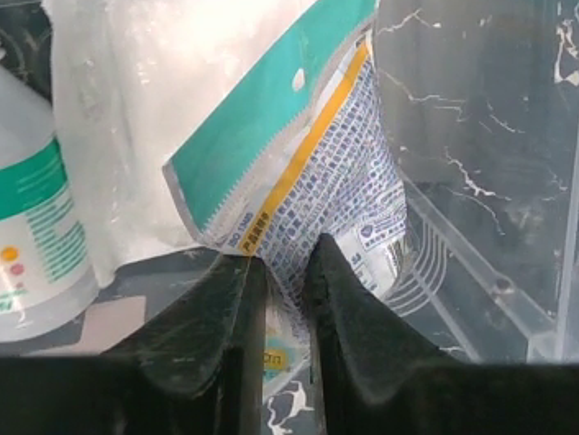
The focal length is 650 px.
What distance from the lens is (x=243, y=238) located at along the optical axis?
5.30 inches

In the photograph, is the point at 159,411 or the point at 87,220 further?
the point at 87,220

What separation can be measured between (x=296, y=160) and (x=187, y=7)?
0.078 meters

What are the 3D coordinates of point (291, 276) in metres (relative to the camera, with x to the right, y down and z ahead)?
(0.000, 0.012, 0.139)

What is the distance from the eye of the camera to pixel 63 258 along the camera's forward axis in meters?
0.195

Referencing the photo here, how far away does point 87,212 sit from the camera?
202 mm

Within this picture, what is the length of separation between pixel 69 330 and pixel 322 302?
133mm

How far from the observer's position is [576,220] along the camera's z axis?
0.127m

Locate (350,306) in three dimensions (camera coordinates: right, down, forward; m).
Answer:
(0.009, 0.013, 0.098)

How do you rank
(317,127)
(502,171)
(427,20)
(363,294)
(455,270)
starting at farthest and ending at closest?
(502,171) > (427,20) > (455,270) > (317,127) > (363,294)

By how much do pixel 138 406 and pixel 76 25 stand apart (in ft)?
0.549

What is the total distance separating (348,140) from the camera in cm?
14.6

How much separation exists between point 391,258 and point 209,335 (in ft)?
0.301

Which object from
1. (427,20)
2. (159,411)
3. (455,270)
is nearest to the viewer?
(159,411)

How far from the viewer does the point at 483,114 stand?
250 millimetres

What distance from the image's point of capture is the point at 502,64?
242mm

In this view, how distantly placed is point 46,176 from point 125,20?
50 millimetres

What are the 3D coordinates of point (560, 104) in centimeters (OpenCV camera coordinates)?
(5.1, -2.1, 12.0)

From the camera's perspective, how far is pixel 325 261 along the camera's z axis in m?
0.121

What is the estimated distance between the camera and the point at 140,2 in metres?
0.185

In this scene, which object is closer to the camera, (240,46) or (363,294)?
(363,294)

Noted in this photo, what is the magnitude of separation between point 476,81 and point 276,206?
13.9 centimetres

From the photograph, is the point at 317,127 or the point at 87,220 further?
the point at 87,220
